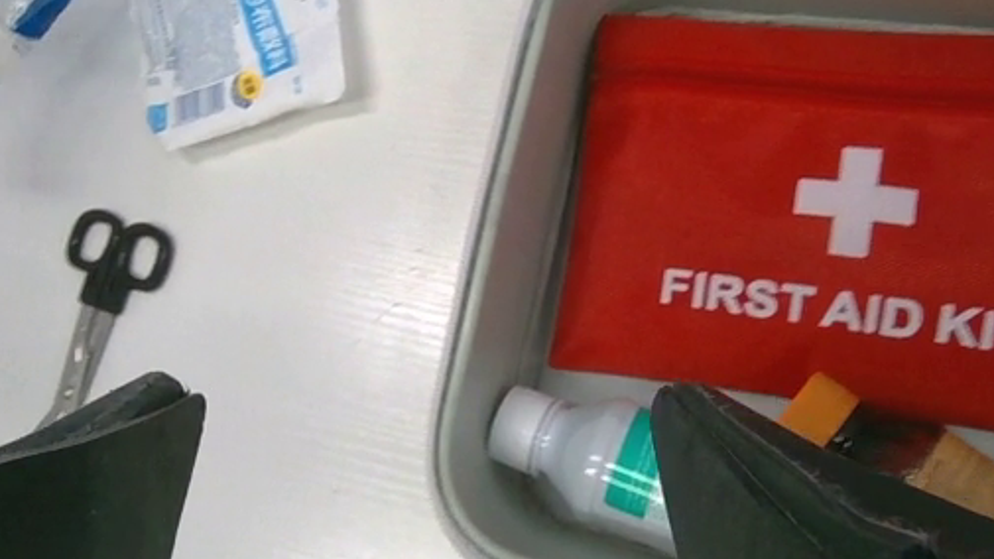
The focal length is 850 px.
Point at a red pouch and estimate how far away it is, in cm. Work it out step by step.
Location: (876, 201)
Endpoints: (856, 388), (890, 33)
Span in the image = sqrt((890 - 856)^2 + (388 - 33)^2) = 357 px
True span ≈ 12.2 cm
Depth = focal length * true span / span in the image = 850 * 12.2 / 357 = 29.0 cm
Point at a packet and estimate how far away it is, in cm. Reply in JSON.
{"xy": [239, 14], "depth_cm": 39.8}
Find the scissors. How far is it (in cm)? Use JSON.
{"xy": [111, 266], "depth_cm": 41.9}
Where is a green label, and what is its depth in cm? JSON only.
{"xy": [632, 473], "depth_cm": 27.5}
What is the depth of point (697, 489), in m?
0.127
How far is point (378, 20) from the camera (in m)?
0.393
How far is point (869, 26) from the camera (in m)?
0.304
